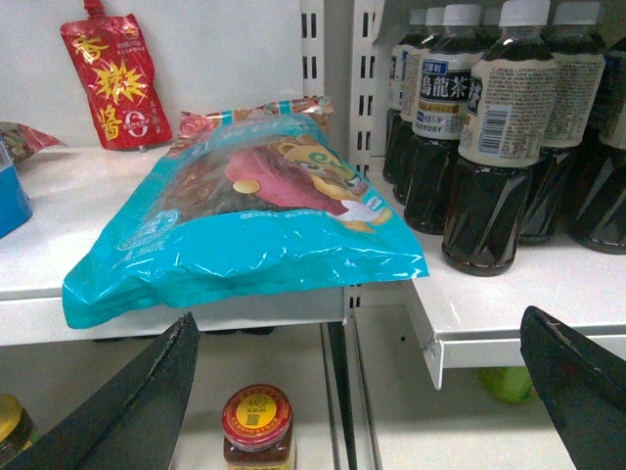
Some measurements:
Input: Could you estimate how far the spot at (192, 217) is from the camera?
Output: About 10.1 in.
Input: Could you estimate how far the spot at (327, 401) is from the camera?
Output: About 21.7 in.
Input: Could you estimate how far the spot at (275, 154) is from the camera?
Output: About 13.2 in.
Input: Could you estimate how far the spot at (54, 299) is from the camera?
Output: About 10.5 in.
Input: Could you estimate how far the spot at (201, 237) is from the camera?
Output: About 9.3 in.
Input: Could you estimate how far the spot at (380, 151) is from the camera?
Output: About 22.8 in.
